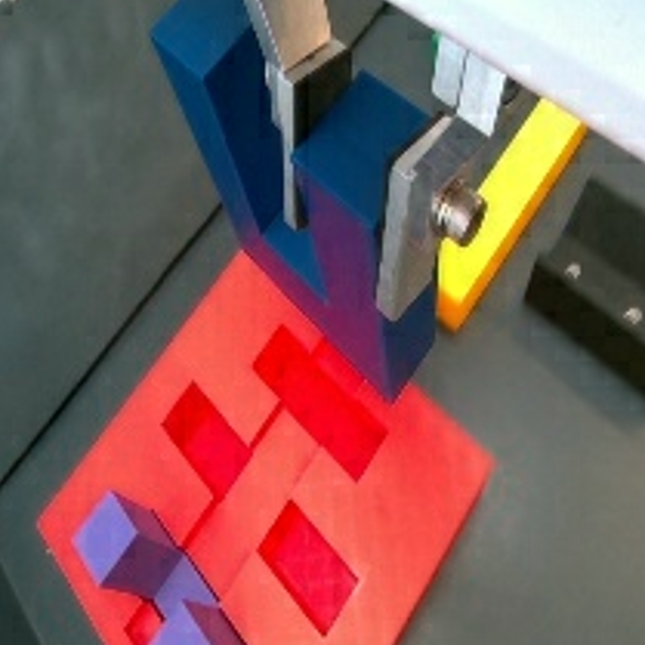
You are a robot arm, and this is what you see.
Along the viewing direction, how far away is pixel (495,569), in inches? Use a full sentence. The range from the camera to pixel (495,569) is 13.3 inches.
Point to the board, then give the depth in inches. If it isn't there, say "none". (402,470), 12.5 inches
